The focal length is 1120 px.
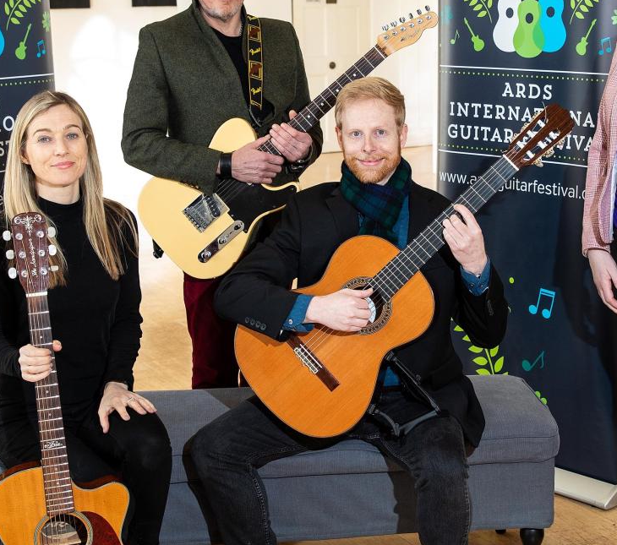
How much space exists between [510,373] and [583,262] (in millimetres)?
499

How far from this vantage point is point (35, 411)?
9.37 ft

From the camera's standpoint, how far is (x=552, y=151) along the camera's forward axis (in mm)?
3455

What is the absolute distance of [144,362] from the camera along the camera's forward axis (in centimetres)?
506

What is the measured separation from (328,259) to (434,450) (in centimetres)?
55

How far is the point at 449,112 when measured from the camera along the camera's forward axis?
12.1 feet

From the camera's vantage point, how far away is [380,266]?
2777mm

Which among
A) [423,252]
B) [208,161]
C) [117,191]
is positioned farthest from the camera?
[117,191]

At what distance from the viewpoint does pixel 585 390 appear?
3.53 metres

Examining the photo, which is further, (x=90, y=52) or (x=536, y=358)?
(x=90, y=52)

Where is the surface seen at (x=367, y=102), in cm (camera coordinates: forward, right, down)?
(279, 15, -43)

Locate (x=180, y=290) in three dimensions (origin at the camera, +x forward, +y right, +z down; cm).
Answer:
(643, -73, 10)

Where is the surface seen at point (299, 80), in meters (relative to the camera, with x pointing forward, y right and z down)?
(3.56, -0.03, -0.61)

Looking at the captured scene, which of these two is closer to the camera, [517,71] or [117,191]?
[517,71]

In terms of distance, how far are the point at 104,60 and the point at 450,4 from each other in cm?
806

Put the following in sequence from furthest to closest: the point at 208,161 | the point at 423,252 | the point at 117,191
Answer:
1. the point at 117,191
2. the point at 208,161
3. the point at 423,252

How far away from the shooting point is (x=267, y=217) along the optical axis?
3.40 meters

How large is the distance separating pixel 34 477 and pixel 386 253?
98cm

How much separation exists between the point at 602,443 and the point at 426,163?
7889mm

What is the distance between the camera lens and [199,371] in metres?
3.59

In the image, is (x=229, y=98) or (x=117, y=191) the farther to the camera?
(x=117, y=191)

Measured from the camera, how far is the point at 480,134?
3601 millimetres

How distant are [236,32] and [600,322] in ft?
4.69
